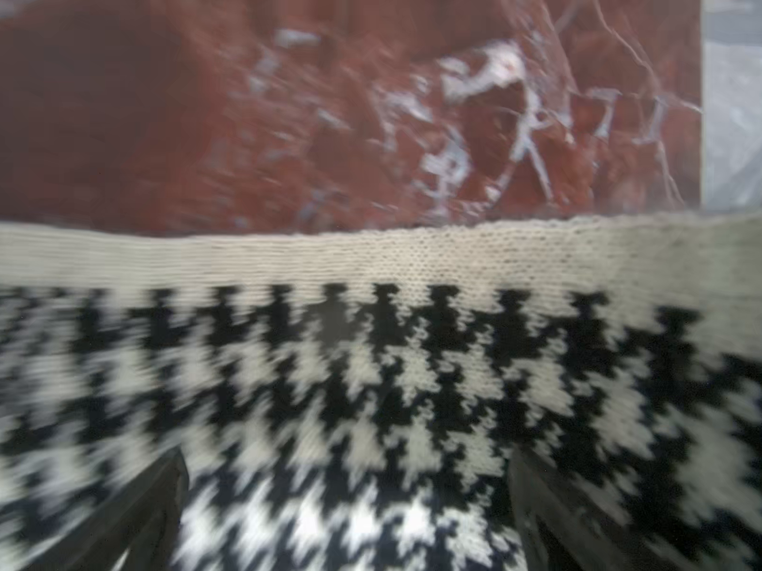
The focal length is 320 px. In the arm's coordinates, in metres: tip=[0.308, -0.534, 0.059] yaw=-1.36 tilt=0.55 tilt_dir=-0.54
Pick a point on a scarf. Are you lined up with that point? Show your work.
Scarf: at (387, 396)
Going straight down, the gripper lands at: (307, 405)
Error right in the picture: about 0.024 m
Error up in the picture: about 0.008 m
Picture right, in the arm's axes = (cos(yaw), sin(yaw)) = (cos(-1.36), sin(-1.36)) = (0.209, -0.978)
Picture up, in the arm's axes = (-sin(yaw), cos(yaw)) = (0.978, 0.209)
Move = error right * picture right + error up * picture up = 0.024 * (0.209, -0.978) + 0.008 * (0.978, 0.209) = (0.013, -0.022) m
Goal = tip + move = (0.308, -0.534) + (0.013, -0.022) = (0.321, -0.556) m
Distance to move = sqrt(0.013^2 + (-0.022)^2) = 0.026 m
Lined up (within 0.02 m)? 0.026 >= 0.02, so no
